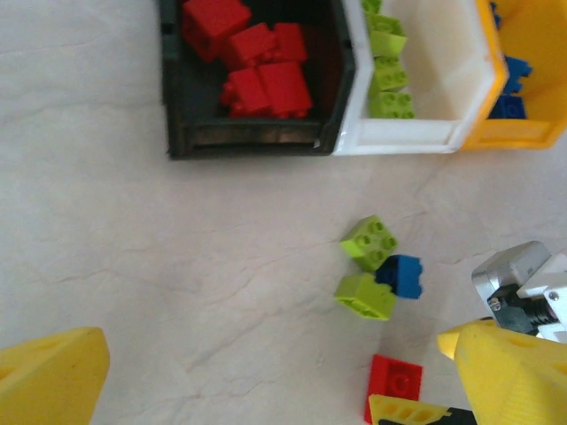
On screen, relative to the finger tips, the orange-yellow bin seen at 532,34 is higher.
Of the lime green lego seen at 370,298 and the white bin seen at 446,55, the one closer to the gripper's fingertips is the lime green lego.
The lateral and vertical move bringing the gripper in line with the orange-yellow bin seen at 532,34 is 0.248 m right and 0.082 m up.
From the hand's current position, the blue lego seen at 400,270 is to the right.
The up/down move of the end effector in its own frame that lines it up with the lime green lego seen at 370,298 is 0.089 m down.
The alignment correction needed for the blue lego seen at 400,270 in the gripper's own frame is 0.091 m right and 0.079 m down.
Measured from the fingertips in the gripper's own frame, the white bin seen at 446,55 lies 0.141 m right, 0.065 m up and 0.250 m forward.
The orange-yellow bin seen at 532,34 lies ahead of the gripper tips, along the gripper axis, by 0.309 m.
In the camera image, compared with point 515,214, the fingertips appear lower.
